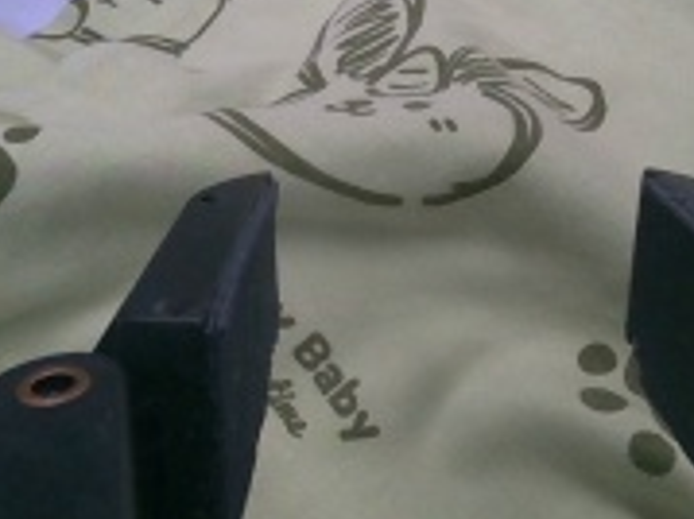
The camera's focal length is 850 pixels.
1. How much extra depth does point x=157, y=102 have over point x=684, y=296?
A. 8.2 cm B. 15.1 cm
A. 8.2 cm
2. Would you say point x=250, y=122 or point x=203, y=408 is farther from the camera?
A. point x=203, y=408 B. point x=250, y=122
B. point x=250, y=122
3. how far past point x=207, y=249 is point x=548, y=98, depth-wise
A. 10.0 cm B. 36.0 cm C. 5.3 cm D. 19.0 cm
A. 10.0 cm
